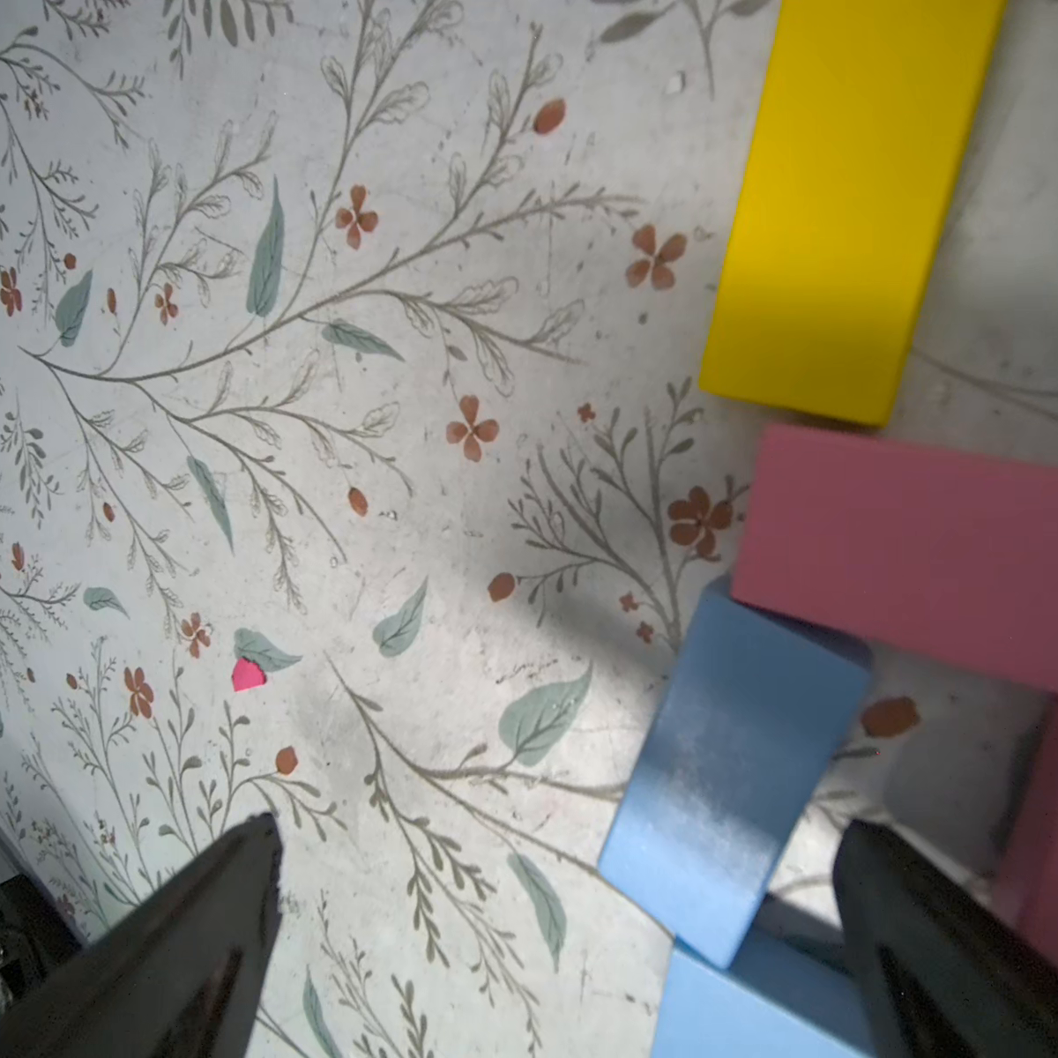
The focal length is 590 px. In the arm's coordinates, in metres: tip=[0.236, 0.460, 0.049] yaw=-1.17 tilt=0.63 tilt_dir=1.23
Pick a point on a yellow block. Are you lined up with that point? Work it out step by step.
Yellow block: pixel (844, 211)
Where the gripper would land, going straight down: (626, 791)
Gap right in the image: about 0.036 m
Gap up in the image: about 0.095 m
Image right, in the arm's axes = (cos(yaw), sin(yaw)) = (cos(-1.17), sin(-1.17)) = (0.390, -0.921)
Image up, in the arm's axes = (-sin(yaw), cos(yaw)) = (0.921, 0.390)
Move = gap right * image right + gap up * image up = 0.036 * (0.390, -0.921) + 0.095 * (0.921, 0.390) = (0.102, 0.004) m
New position = tip + move = (0.236, 0.460) + (0.102, 0.004) = (0.338, 0.464) m
Distance to move = sqrt(0.102^2 + 0.004^2) = 0.102 m
Lined up (within 0.02 m)? 0.102 >= 0.02, so no
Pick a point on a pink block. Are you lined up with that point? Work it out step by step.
Pink block: pixel (993, 557)
Where the gripper would land, going straight down: (626, 791)
Gap right in the image: about 0.057 m
Gap up in the image: about 0.047 m
Image right, in the arm's axes = (cos(yaw), sin(yaw)) = (cos(-1.17), sin(-1.17)) = (0.390, -0.921)
Image up, in the arm's axes = (-sin(yaw), cos(yaw)) = (0.921, 0.390)
Move = gap right * image right + gap up * image up = 0.057 * (0.390, -0.921) + 0.047 * (0.921, 0.390) = (0.066, -0.034) m
New position = tip + move = (0.236, 0.460) + (0.066, -0.034) = (0.302, 0.426) m
Distance to move = sqrt(0.066^2 + (-0.034)^2) = 0.074 m
Lined up (within 0.02 m)? 0.074 >= 0.02, so no
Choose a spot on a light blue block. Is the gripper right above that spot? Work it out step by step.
Light blue block: pixel (734, 779)
Where the gripper would land, going straight down: (626, 791)
Gap right in the image: about 0.020 m
Gap up in the image: about 0.007 m
Image right, in the arm's axes = (cos(yaw), sin(yaw)) = (cos(-1.17), sin(-1.17)) = (0.390, -0.921)
Image up, in the arm's axes = (-sin(yaw), cos(yaw)) = (0.921, 0.390)
Move = gap right * image right + gap up * image up = 0.020 * (0.390, -0.921) + 0.007 * (0.921, 0.390) = (0.014, -0.016) m
New position = tip + move = (0.236, 0.460) + (0.014, -0.016) = (0.250, 0.444) m
Distance to move = sqrt(0.014^2 + (-0.016)^2) = 0.021 m
Lined up (within 0.02 m)? 0.021 >= 0.02, so no
